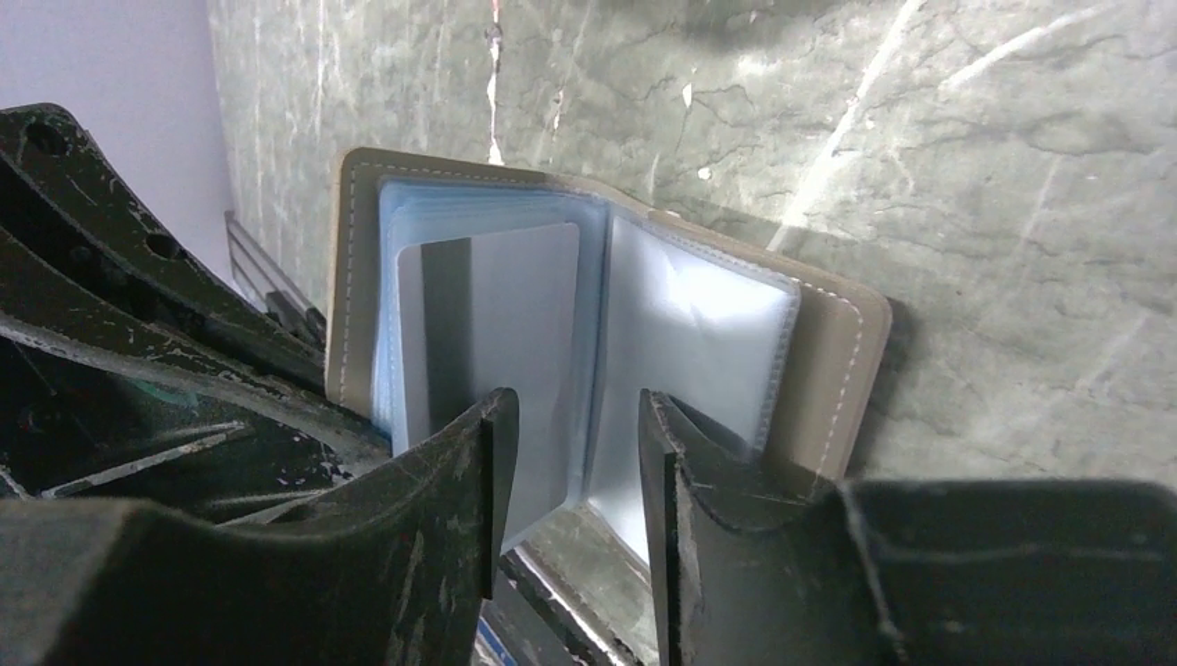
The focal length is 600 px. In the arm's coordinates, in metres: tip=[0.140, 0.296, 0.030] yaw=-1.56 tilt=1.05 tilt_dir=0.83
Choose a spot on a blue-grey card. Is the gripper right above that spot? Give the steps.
Blue-grey card: pixel (487, 333)
Going straight down, the gripper lands at: (618, 394)
Offset right in the picture: about -0.007 m
Offset up in the picture: about 0.020 m
Picture right, in the arm's axes = (cos(yaw), sin(yaw)) = (cos(-1.56), sin(-1.56)) = (0.011, -1.000)
Picture up, in the arm's axes = (-sin(yaw), cos(yaw)) = (1.000, 0.011)
Move = offset right * picture right + offset up * picture up = -0.007 * (0.011, -1.000) + 0.020 * (1.000, 0.011) = (0.020, 0.007) m
New position = tip + move = (0.140, 0.296) + (0.020, 0.007) = (0.160, 0.303) m
Length of the move = sqrt(0.020^2 + 0.007^2) = 0.021 m
Lined up (within 0.02 m)? 0.021 >= 0.02, so no
